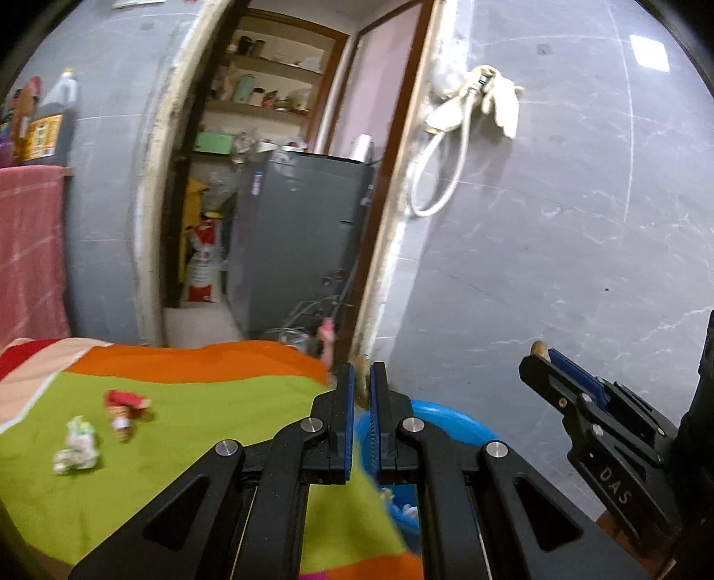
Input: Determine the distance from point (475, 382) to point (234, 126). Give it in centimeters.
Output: around 196 cm
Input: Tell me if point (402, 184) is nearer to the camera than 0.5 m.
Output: no
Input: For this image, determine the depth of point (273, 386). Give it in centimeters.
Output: around 27 cm
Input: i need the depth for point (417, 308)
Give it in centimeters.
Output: around 92 cm
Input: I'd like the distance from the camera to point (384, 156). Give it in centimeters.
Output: around 84 cm
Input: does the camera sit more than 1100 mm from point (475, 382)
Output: no
